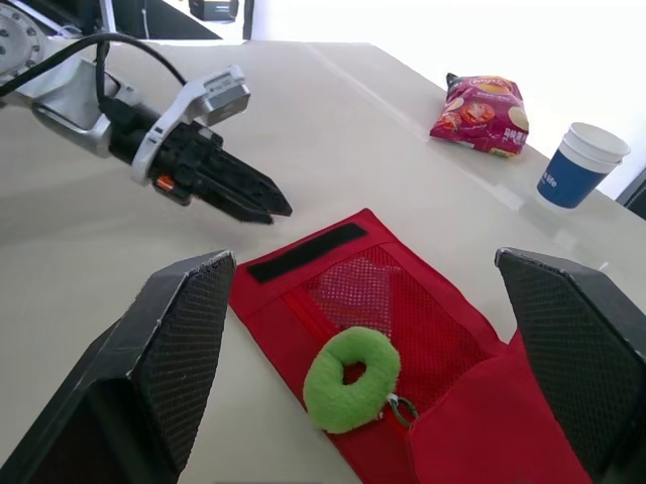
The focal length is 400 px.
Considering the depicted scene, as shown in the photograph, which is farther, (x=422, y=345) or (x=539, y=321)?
(x=422, y=345)

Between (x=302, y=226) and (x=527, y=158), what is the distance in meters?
0.435

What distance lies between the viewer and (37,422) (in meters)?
0.053

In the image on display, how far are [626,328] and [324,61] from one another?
0.763 meters

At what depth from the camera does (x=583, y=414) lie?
0.227 feet

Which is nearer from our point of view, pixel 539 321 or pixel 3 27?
pixel 539 321

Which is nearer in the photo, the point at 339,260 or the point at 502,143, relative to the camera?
the point at 339,260

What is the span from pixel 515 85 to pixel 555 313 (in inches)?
27.58

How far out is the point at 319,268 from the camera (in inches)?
13.74

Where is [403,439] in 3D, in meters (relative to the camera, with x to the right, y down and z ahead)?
(0.050, 0.129, 0.252)

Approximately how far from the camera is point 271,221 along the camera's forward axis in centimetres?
36.2

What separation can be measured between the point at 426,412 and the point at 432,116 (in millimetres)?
527

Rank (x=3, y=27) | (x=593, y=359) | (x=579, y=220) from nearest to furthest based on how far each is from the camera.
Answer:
(x=593, y=359) < (x=3, y=27) < (x=579, y=220)

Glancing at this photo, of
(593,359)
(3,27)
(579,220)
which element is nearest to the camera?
(593,359)

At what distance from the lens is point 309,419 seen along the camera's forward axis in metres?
0.253

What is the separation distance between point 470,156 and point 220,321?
0.573 meters

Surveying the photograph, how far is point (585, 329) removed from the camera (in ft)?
0.223

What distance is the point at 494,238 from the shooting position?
0.451m

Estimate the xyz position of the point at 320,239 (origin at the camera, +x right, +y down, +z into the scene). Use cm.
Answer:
(-0.5, -0.1, 38.0)

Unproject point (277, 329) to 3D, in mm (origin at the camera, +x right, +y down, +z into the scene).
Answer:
(-37, 67, 295)

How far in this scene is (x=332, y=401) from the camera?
0.817 ft

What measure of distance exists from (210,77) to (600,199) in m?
0.577

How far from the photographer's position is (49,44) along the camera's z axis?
1.014 ft
